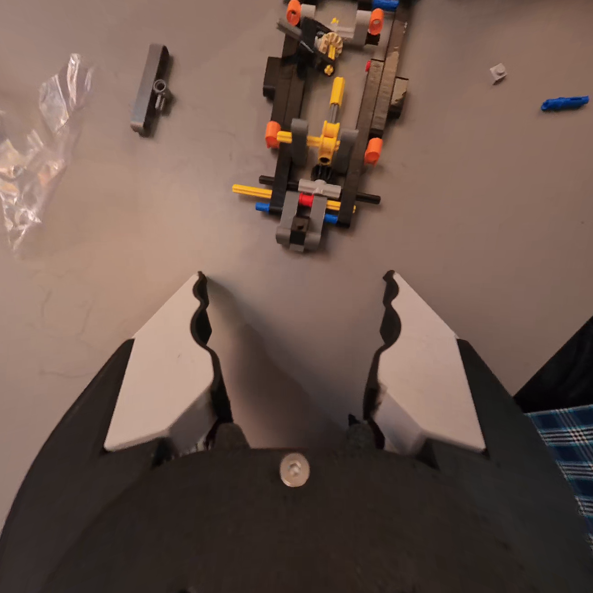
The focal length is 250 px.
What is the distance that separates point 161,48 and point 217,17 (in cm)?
4.3

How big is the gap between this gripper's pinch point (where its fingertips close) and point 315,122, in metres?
0.093

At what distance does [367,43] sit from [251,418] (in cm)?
23.4

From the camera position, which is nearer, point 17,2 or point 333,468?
point 333,468

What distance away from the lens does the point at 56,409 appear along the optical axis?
14.5cm

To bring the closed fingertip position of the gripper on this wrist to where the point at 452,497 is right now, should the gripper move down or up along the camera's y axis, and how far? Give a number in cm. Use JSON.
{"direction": "down", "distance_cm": 5.2}

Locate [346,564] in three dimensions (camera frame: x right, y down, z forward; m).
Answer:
(0.008, 0.041, 0.038)

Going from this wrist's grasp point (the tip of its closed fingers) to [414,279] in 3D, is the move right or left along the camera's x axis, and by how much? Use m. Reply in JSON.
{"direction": "right", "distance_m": 0.070}

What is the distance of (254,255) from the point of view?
15.0 cm

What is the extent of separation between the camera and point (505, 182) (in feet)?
0.493

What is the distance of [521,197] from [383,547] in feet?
0.630

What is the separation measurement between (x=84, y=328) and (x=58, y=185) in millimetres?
90

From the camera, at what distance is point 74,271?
150 mm

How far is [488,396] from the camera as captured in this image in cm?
6.7

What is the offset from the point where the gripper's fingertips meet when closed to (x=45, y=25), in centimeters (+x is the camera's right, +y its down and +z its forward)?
(-15.9, -15.6, 0.6)

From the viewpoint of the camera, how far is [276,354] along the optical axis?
0.147m

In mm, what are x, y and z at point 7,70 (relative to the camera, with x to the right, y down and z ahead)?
(-181, -142, 156)

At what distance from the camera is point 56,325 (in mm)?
148

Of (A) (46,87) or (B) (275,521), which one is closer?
(B) (275,521)

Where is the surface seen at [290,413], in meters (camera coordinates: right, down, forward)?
(-0.004, 0.068, 0.144)

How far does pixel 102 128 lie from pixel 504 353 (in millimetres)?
278

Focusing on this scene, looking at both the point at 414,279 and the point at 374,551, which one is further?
the point at 414,279

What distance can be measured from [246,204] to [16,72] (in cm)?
16.8

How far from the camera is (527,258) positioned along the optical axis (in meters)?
0.148

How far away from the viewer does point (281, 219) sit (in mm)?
140
